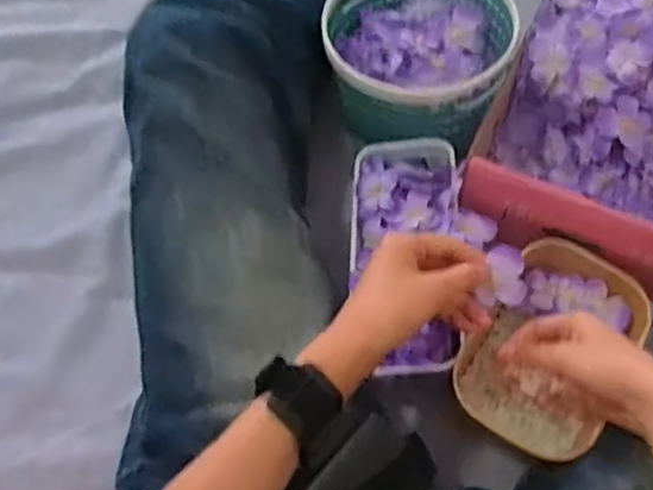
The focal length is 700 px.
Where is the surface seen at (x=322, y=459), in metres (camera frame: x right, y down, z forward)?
(0.001, 0.127, 0.424)

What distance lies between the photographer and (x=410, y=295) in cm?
44.6

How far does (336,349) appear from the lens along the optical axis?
42.7cm

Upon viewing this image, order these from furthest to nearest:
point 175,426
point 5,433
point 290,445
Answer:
point 5,433, point 175,426, point 290,445

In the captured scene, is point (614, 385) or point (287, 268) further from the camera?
point (287, 268)

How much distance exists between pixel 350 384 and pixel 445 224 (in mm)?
182

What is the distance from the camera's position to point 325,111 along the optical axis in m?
0.697

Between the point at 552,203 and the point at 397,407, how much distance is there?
21.3cm

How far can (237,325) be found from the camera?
49.4 centimetres

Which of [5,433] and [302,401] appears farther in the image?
[5,433]

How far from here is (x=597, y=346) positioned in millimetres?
450

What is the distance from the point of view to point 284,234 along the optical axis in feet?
1.726

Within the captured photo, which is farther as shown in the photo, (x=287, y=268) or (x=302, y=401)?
(x=287, y=268)

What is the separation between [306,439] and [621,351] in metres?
0.210

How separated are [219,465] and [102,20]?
2.021 feet

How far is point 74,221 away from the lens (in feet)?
2.386

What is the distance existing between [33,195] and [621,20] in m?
0.573

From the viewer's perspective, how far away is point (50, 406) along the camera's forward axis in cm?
60.8

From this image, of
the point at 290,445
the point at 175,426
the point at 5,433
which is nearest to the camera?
the point at 290,445

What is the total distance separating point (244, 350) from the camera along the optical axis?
0.491 m

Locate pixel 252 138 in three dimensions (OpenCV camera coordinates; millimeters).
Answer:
(-51, -80, 544)

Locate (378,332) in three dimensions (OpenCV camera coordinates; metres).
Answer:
(0.035, 0.054, 0.436)

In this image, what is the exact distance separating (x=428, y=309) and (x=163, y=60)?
0.925ft
